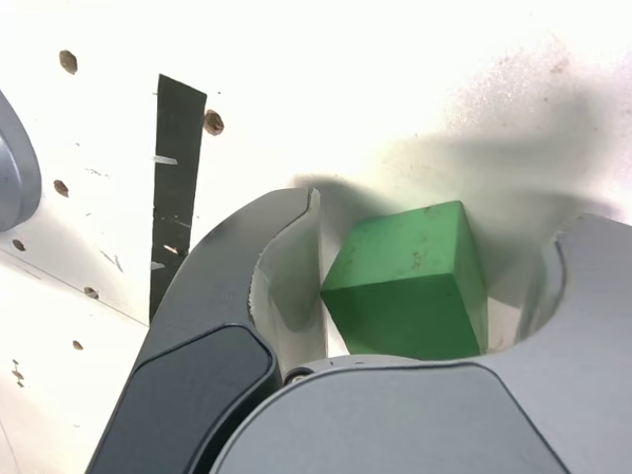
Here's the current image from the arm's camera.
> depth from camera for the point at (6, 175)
190 mm from the camera.
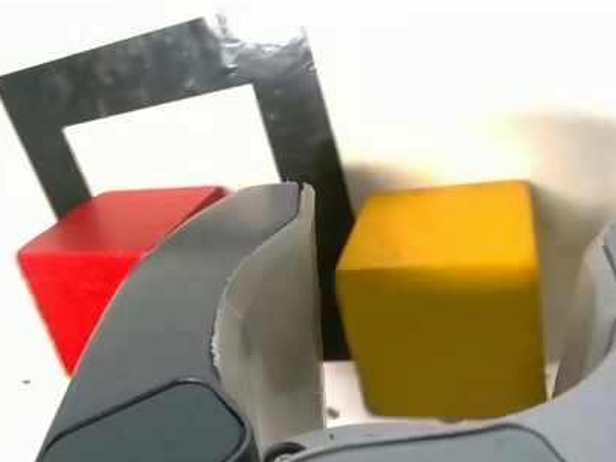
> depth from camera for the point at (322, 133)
153 mm from the camera.
